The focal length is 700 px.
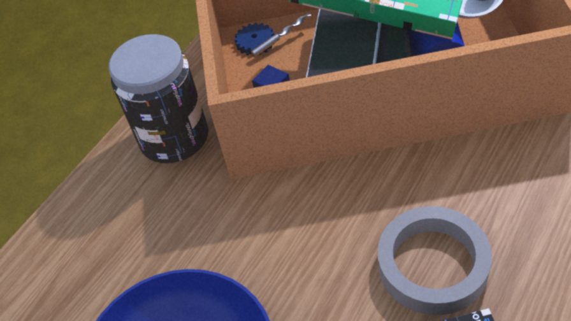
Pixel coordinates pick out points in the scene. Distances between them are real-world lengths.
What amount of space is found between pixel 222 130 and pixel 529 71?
31.5 cm

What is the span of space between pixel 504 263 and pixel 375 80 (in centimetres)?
21.4

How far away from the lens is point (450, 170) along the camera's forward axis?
0.743m

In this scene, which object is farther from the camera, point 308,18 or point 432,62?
point 308,18

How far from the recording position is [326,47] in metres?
0.794

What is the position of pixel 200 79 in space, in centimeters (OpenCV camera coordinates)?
(-10.5, -10.1, 87.3)

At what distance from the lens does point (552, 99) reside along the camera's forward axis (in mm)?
749

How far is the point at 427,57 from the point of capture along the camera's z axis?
681mm

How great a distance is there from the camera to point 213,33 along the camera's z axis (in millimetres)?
781

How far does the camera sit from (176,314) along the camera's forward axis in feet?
2.169

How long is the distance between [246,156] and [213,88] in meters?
0.090

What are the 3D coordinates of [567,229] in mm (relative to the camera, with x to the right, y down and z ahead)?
(273, 67, 683)

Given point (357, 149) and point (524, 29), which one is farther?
point (524, 29)

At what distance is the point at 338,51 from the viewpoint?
787 millimetres

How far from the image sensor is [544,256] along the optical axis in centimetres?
66.8

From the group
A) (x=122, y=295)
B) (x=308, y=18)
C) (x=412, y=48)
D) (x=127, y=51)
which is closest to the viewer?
(x=122, y=295)

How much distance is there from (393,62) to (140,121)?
0.877ft

